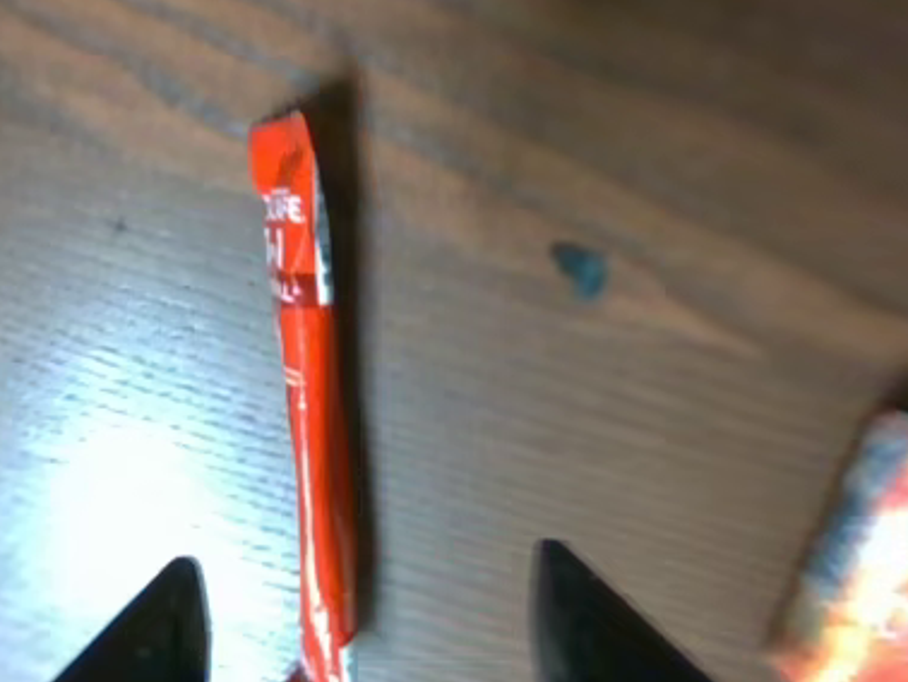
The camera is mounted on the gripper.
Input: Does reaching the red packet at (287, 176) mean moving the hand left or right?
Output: left
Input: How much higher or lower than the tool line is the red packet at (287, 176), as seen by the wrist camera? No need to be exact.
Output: Approximately 1 inch up.
